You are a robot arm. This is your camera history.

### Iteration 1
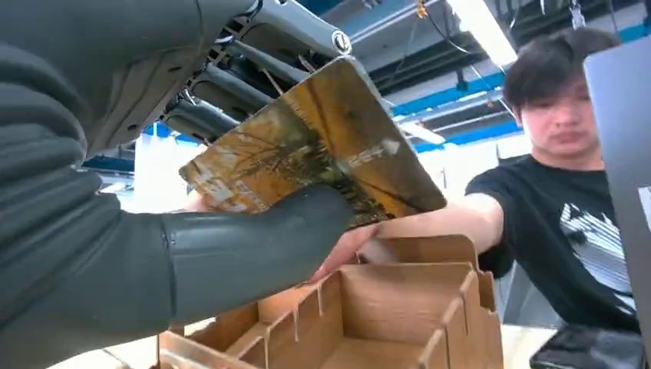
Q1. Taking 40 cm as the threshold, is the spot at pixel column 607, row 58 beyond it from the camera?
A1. no


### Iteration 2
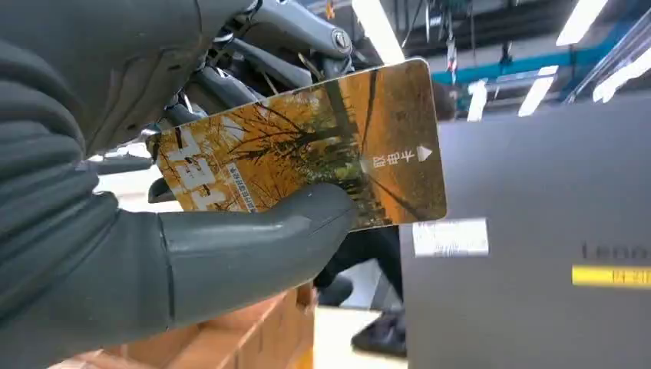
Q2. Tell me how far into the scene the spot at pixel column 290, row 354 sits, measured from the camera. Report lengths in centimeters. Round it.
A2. I'd say 27 cm.

